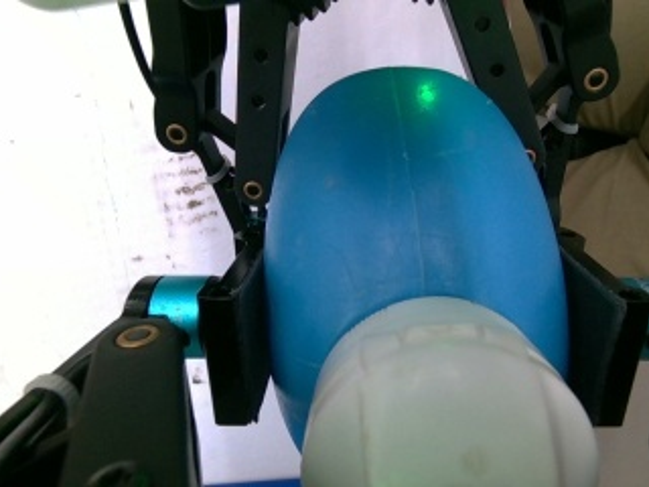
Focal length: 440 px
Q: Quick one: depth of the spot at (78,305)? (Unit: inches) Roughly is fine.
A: ~14 in
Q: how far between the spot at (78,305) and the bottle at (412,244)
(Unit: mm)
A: ~352 mm
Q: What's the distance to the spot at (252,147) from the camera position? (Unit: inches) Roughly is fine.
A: ~5 in
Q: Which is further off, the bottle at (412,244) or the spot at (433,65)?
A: the spot at (433,65)
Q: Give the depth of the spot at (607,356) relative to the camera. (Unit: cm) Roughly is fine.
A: ~7 cm
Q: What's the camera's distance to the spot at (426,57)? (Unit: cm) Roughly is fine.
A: ~31 cm
